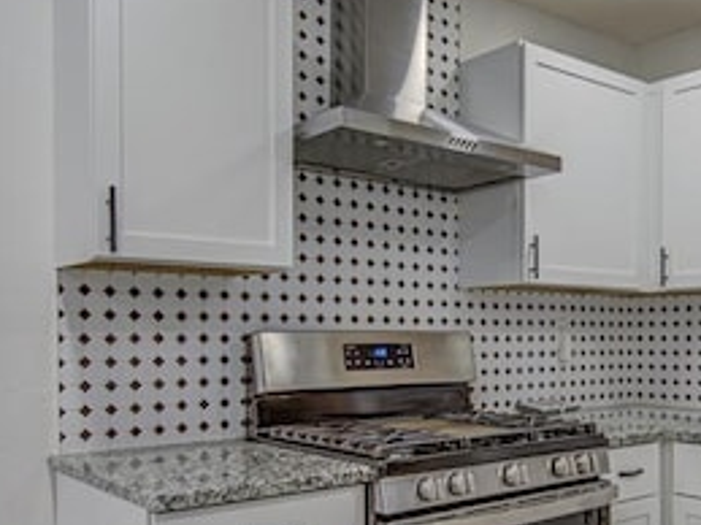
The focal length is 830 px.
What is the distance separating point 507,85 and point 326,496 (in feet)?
5.18

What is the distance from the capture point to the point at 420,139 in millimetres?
2335

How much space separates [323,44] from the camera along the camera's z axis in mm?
2753

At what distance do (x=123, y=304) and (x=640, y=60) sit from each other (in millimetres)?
2490

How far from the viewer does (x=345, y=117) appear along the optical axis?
223 centimetres

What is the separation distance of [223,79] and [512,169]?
958 millimetres

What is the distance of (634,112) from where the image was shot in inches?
119

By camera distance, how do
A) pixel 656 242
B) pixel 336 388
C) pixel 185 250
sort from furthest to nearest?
pixel 656 242
pixel 336 388
pixel 185 250

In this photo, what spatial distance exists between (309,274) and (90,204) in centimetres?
76

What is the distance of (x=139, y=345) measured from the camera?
7.73 feet

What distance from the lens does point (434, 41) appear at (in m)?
3.02

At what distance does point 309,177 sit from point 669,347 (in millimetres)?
1734

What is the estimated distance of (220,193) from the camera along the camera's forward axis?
2.21 metres

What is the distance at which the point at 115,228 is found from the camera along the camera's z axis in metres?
2.07

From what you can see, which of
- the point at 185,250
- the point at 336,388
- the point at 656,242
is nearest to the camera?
the point at 185,250

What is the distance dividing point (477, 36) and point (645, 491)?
1.74 m

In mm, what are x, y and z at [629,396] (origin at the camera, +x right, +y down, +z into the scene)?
(1231, 587, 3479)

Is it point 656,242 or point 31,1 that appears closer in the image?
point 31,1

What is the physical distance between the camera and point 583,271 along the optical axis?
286 cm

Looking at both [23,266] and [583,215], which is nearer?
[23,266]

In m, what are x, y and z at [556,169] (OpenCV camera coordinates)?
(0.67, -0.30, 2.65)

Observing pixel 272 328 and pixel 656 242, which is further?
pixel 656 242

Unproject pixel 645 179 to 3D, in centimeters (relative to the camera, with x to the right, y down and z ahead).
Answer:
(111, -31, 304)
